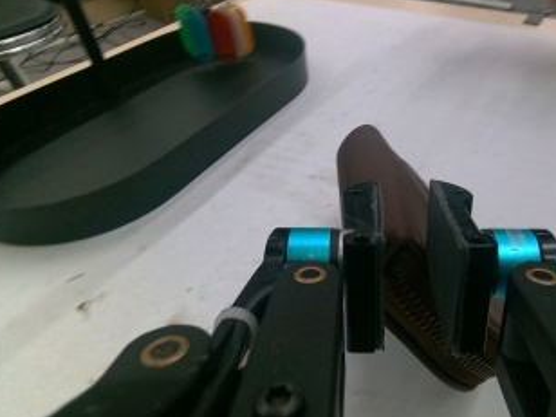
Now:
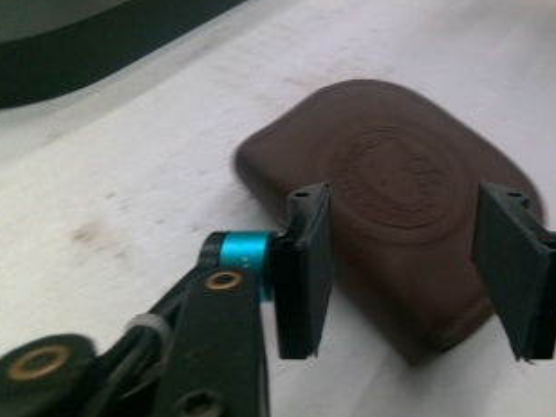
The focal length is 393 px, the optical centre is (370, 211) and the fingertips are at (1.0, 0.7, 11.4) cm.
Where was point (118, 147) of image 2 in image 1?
[190, 250]
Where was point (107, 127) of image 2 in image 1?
[180, 235]
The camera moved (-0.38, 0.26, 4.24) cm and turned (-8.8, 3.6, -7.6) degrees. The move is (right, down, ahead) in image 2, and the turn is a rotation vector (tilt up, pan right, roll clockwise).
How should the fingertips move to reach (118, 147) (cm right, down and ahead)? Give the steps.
In image 1: (190, 250)
Lens distortion: small
Without the rotation = (190, 250) rotated by (8.8, -3.6, 7.6) degrees = (159, 163)
Parallax in x = 159 − 118 = 41 px
Pixels from centre = 159 − 370 = -211 px
Depth = (focal length × move right − pixels from centre × move ahead) / parallax = (393 × (-0.38) − (-211) × 4.24) / 41 = (-149.34 − (-894.64)) / 41 = 745.3 / 41 = 18.2 cm
Right of the camera = (x − centre x) × depth / focal length = (118 − 370) × 18.2 / 393 = -11.7 cm
Down from the camera = (y − centre y) × depth / focal length = (147 − 211) × 18.2 / 393 = -3.0 cm
From the fingertips = (right, down, depth) − fingertips = (-11.7, -3.0, 18.2) − (1.0, 0.7, 11.4) = (-12.7, -3.7, 6.8) cm
Between the fingers? no
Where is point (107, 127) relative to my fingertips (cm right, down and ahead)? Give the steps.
In image 1: (180, 235)
Lens distortion: small
Without the rotation = (180, 235) rotated by (8.8, -3.6, 7.6) degrees = (149, 146)
Parallax in x = 149 − 107 = 42 px
Pixels from centre = 149 − 370 = -221 px
Depth = (focal length × move right − pixels from centre × move ahead) / parallax = (393 × (-0.38) − (-221) × 4.24) / 42 = (-149.34 − (-937.04)) / 42 = 787.7 / 42 = 18.8 cm
Right of the camera = (x − centre x) × depth / focal length = (107 − 370) × 18.8 / 393 = -12.6 cm
Down from the camera = (y − centre y) × depth / focal length = (127 − 211) × 18.8 / 393 = -4.0 cm
From the fingertips = (right, down, depth) − fingertips = (-12.6, -4.0, 18.8) − (1.0, 0.7, 11.4) = (-13.6, -4.7, 7.4) cm
Between the fingers? no
